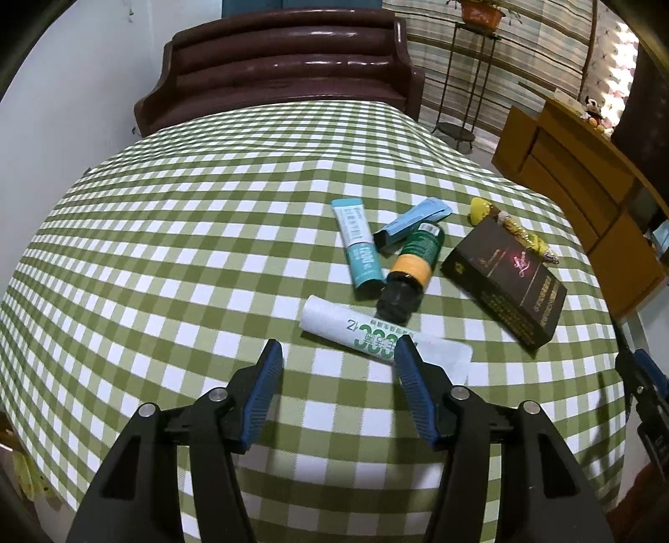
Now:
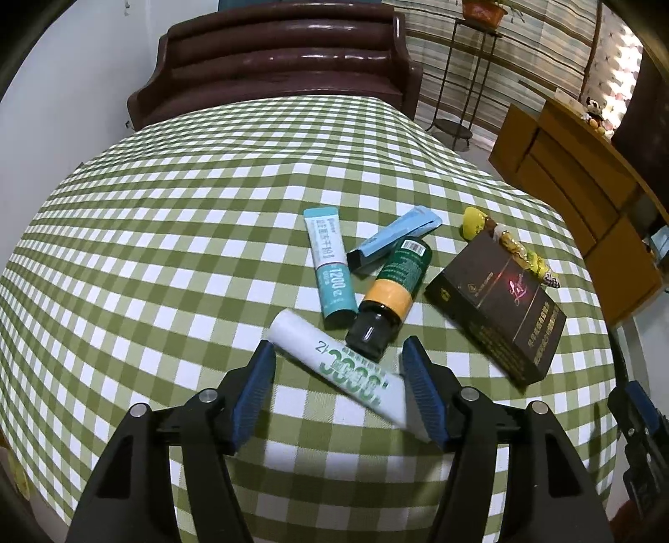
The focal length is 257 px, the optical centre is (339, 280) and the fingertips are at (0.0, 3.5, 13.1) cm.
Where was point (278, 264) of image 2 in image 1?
[310, 245]
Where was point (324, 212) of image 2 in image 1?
[350, 202]
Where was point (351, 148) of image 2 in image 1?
[365, 149]
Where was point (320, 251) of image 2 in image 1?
[349, 233]
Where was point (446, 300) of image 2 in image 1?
[460, 272]
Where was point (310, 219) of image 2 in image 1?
[338, 208]
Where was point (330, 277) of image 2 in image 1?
[359, 254]
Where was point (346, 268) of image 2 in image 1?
[373, 247]
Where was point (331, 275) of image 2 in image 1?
[360, 252]
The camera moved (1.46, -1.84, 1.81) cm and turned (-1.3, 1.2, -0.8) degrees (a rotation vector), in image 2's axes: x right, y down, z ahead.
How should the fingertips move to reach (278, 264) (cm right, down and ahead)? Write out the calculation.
Same point in image 1: (310, 245)
Lens distortion: small
With the camera's turn undone = (310, 245) rotated by (1.3, -1.2, 0.8) degrees = (305, 239)
Shift in x = 305 - 278 = 27 px
Pixels from centre = 305 - 339 = -34 px
Depth = (focal length × move right - pixels from centre × move ahead) / shift = (257 × 1.46 - (-34) × 1.81) / 27 = (375.22 - (-61.54)) / 27 = 436.76 / 27 = 16.2 cm
Right of the camera = (x - centre x) × depth / focal length = (278 - 339) × 16.2 / 257 = -3.8 cm
Down from the camera = (y - centre y) × depth / focal length = (264 - 280) × 16.2 / 257 = -1.0 cm
Offset = (right, down, depth) - fingertips = (-3.8, -1.0, 16.2) - (0.0, 3.5, 13.1) = (-3.8, -4.5, 3.1) cm
Between the fingers? no
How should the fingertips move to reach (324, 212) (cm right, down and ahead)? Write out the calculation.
Same point in image 1: (350, 202)
Lens distortion: small
With the camera's turn undone = (350, 202) rotated by (1.3, -1.2, 0.8) degrees = (346, 196)
Shift in x = 346 - 324 = 22 px
Pixels from centre = 346 - 339 = 7 px
Depth = (focal length × move right - pixels from centre × move ahead) / shift = (257 × 1.46 - 7 × 1.81) / 22 = (375.22 - 12.67) / 22 = 362.55 / 22 = 16.5 cm
Right of the camera = (x - centre x) × depth / focal length = (324 - 339) × 16.5 / 257 = -1.0 cm
Down from the camera = (y - centre y) × depth / focal length = (212 - 280) × 16.5 / 257 = -4.4 cm
Offset = (right, down, depth) - fingertips = (-1.0, -4.4, 16.5) - (0.0, 3.5, 13.1) = (-1.0, -7.9, 3.4) cm
Between the fingers? no
